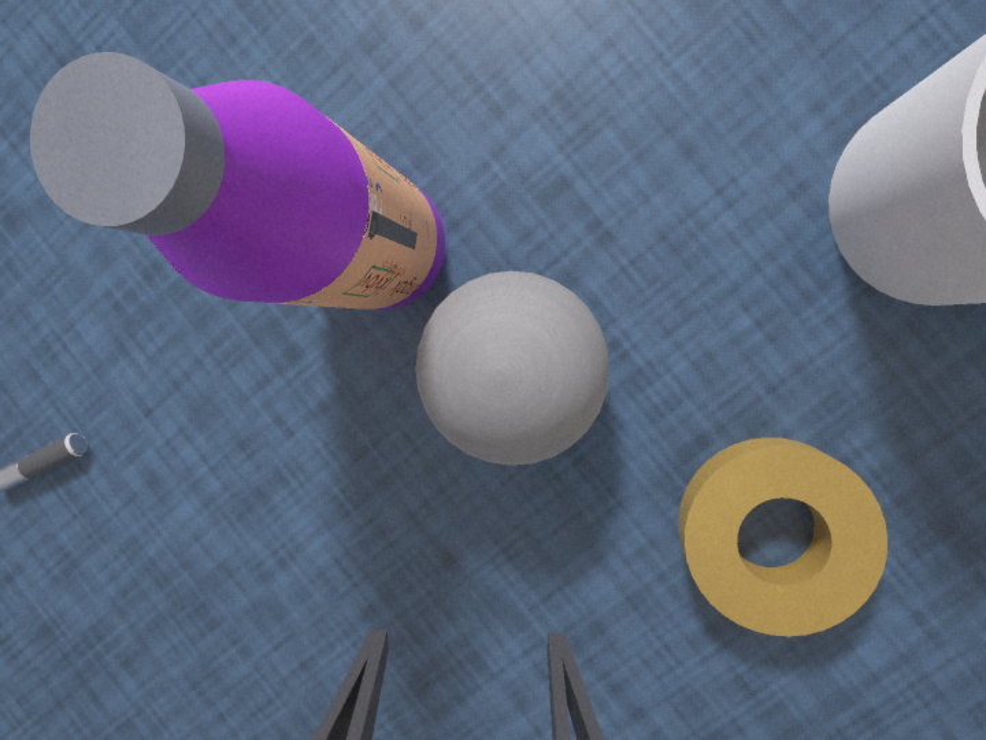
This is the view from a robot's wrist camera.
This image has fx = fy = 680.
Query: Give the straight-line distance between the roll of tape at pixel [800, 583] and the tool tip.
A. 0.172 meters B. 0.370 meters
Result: A
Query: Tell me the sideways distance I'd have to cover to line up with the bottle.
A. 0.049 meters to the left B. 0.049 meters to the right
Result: A
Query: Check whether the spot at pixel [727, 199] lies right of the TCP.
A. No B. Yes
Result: B
